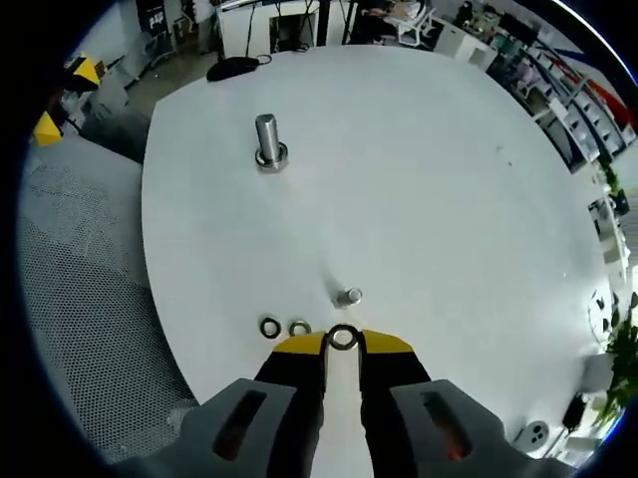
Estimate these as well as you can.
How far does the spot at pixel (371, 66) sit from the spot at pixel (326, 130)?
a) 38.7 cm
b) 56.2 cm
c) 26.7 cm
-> c)
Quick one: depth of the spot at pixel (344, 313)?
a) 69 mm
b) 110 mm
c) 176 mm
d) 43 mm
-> c)
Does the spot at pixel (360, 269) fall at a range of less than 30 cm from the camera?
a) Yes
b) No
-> a)
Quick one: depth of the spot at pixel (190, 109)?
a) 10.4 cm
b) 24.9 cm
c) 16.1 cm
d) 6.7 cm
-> b)
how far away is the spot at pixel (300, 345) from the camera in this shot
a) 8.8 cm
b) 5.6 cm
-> a)
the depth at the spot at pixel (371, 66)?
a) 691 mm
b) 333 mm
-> b)
